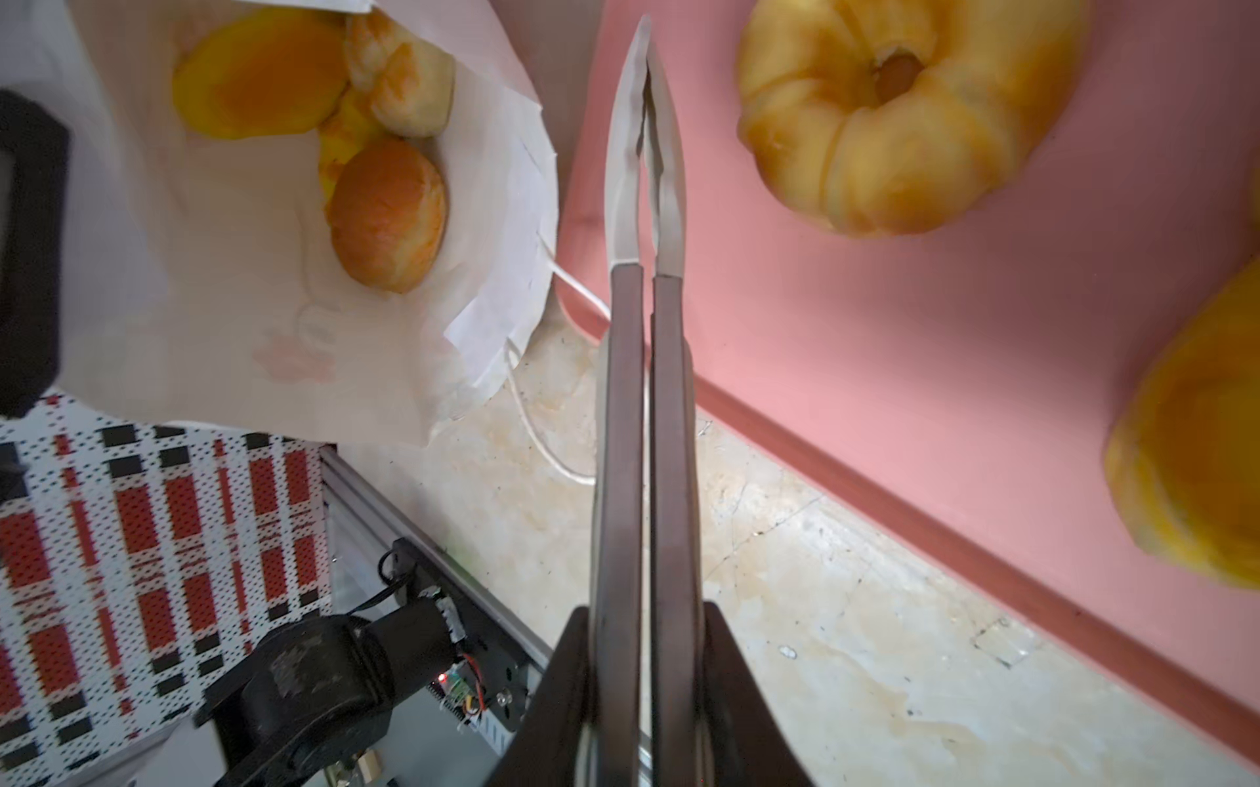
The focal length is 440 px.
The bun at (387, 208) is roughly 6.9 centimeters across.
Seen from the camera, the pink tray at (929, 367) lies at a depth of 15.2 centimeters.
